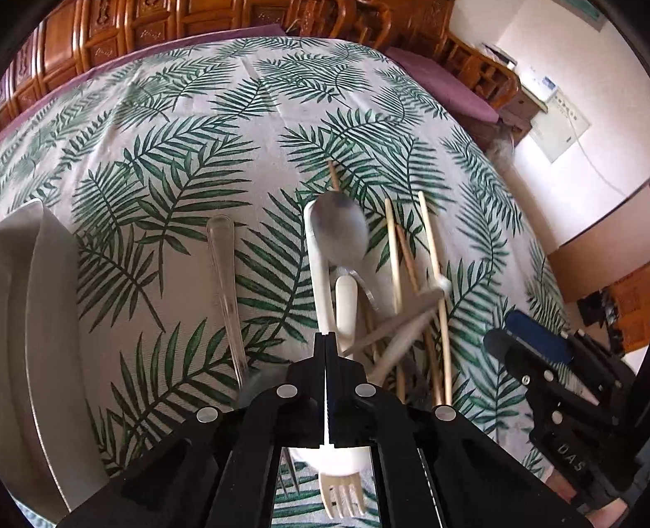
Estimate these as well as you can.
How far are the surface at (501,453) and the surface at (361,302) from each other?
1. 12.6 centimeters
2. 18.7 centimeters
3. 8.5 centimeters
1. 12.6 centimeters
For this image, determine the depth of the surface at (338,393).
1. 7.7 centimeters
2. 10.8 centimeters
1. 7.7 centimeters
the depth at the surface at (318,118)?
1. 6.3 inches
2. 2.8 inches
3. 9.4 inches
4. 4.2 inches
3. 9.4 inches
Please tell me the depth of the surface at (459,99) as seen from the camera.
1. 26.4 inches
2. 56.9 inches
1. 26.4 inches
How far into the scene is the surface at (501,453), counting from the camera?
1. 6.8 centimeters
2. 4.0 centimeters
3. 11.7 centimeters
2. 4.0 centimeters
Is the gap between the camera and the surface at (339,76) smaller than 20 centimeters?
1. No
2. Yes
1. No
